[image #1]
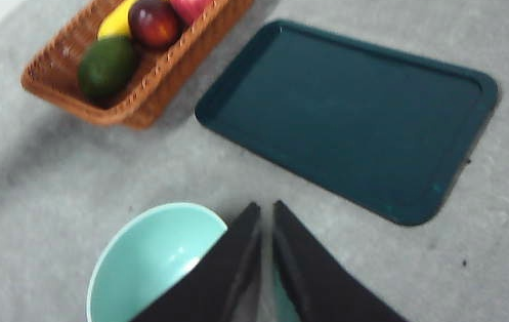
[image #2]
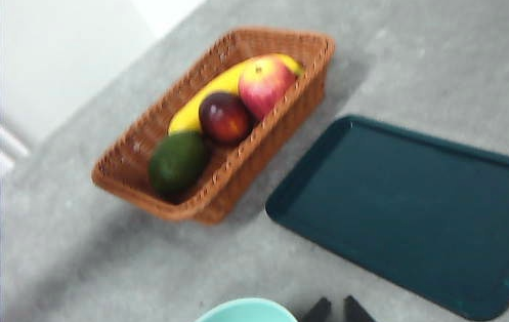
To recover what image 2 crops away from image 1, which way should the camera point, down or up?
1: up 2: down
2

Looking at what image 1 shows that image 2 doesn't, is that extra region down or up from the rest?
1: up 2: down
2

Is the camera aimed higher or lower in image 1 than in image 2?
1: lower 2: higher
1

